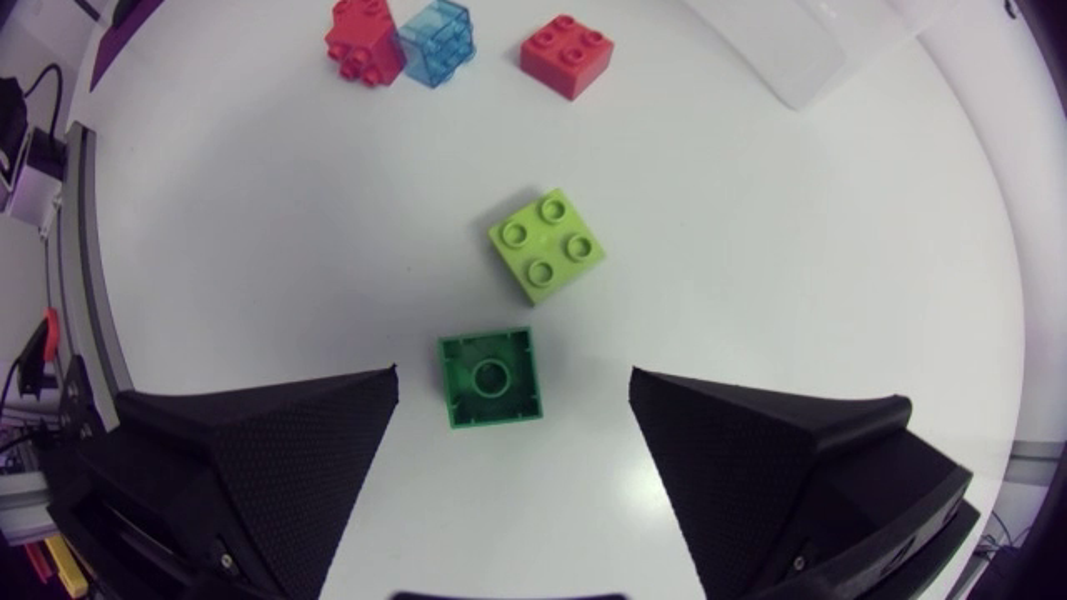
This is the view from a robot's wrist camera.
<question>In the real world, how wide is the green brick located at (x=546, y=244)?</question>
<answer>Around 31 mm.</answer>
